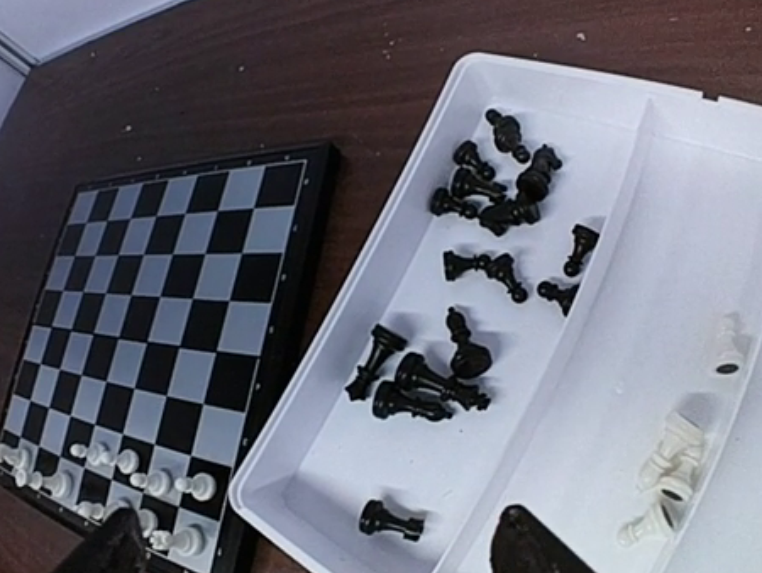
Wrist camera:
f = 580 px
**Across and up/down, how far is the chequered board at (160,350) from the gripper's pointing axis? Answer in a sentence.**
Move 10.0 cm to the left and 12.7 cm down.

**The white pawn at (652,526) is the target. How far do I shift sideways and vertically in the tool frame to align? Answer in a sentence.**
To line the gripper up with the white pawn at (652,526) in its own frame, it should move 13.6 cm to the right and 9.3 cm down.

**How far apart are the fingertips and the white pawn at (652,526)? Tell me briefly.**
17.4 cm from the fingertips.

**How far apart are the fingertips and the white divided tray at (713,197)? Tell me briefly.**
24.8 cm from the fingertips.

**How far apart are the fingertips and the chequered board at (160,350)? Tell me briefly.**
28.8 cm from the fingertips.

